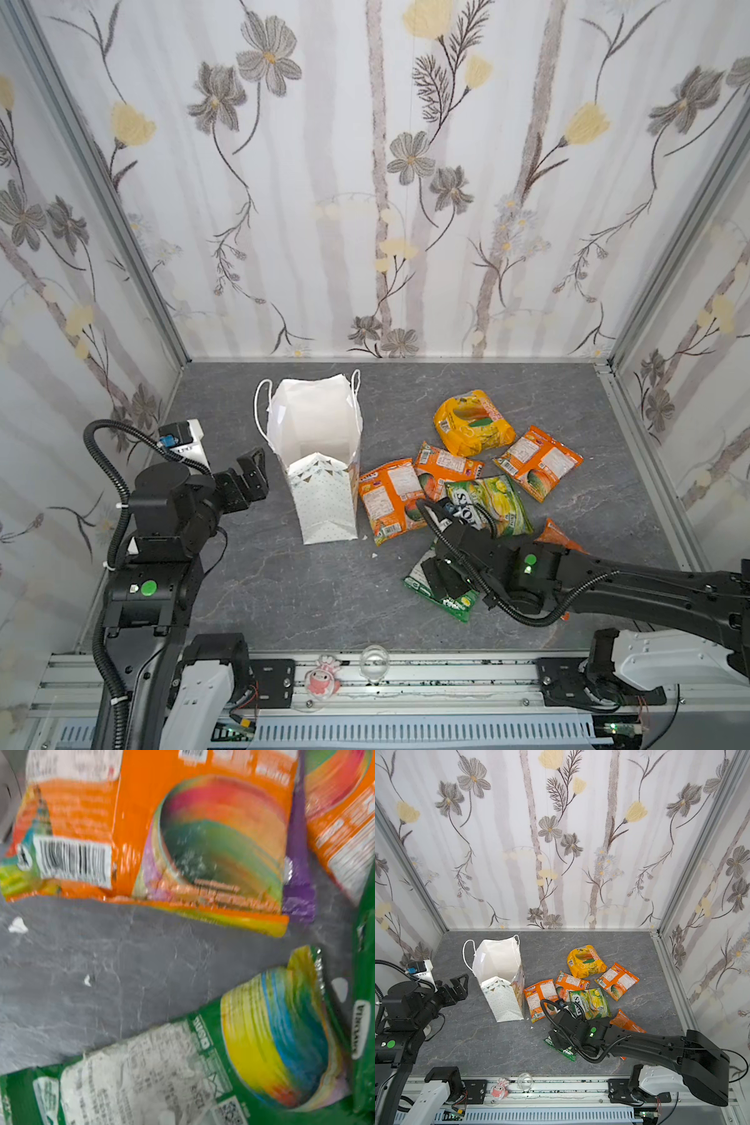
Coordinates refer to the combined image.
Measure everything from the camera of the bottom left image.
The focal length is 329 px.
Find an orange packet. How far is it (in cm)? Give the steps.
Pixel: (157, 805)
Opposite edges: (28, 778), (290, 813)
Apparent size = √((290 − 28)² + (813 − 778)²) = 264 px
Actual size ≈ 11.6 cm
Distance from the camera = focal length × actual size / apparent size = 329 × 11.6 / 264 = 14.5 cm
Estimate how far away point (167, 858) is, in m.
0.138
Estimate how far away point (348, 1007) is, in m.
0.174
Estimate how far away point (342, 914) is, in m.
0.185
